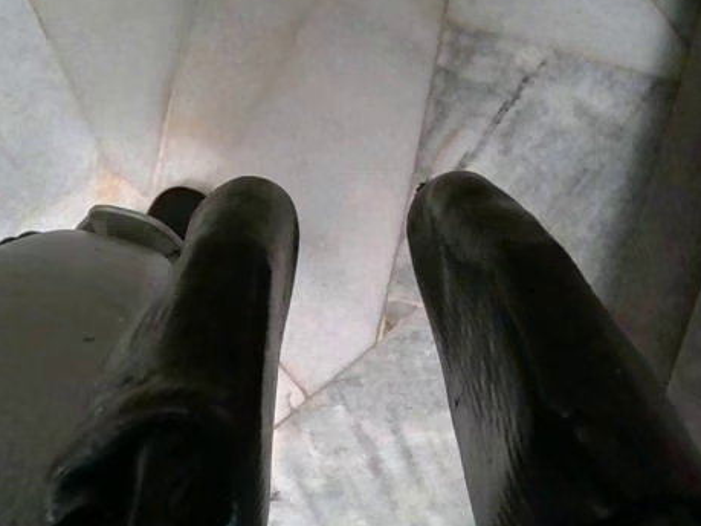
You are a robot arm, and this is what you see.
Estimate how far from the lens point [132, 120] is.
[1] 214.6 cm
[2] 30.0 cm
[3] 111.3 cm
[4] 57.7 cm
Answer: [4] 57.7 cm
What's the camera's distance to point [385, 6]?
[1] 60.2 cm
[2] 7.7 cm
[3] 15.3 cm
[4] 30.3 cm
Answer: [1] 60.2 cm
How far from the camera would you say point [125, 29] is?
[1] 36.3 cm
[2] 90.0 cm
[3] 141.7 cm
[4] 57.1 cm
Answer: [4] 57.1 cm
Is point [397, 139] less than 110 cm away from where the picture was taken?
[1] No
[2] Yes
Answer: [2] Yes
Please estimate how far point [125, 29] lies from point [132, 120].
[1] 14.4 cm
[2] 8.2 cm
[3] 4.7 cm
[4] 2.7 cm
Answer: [2] 8.2 cm
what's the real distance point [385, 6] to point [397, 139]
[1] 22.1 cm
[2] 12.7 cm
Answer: [2] 12.7 cm
